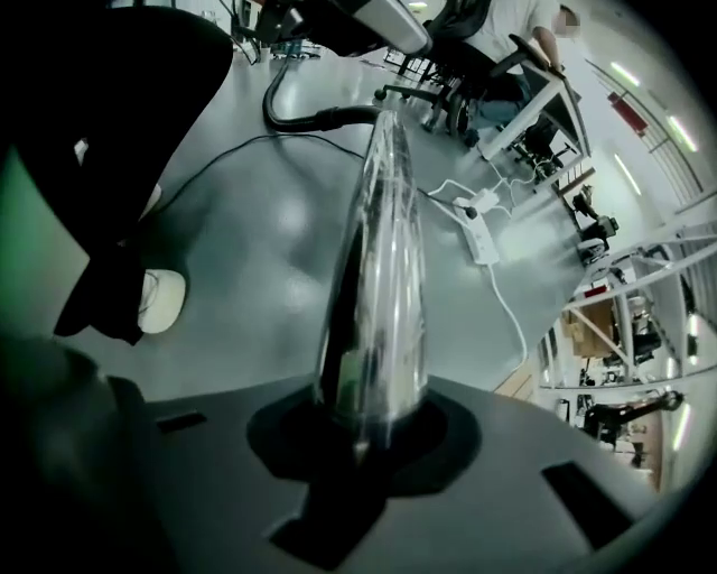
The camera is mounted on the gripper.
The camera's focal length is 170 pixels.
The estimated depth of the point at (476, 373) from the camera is 33.0 centimeters.
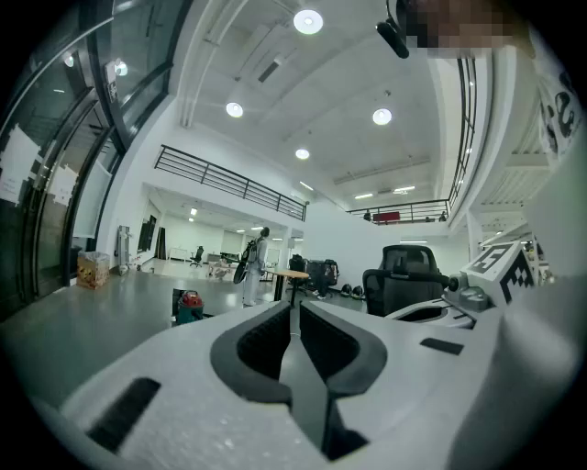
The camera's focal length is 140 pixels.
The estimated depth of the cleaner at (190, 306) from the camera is 129.0 centimeters.
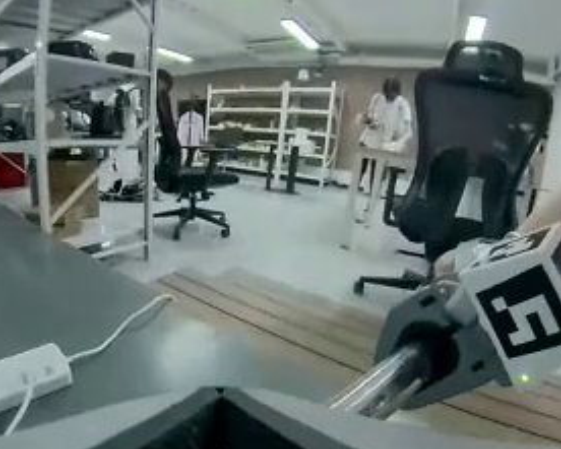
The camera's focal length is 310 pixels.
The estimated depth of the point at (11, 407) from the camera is 29.0 centimeters.
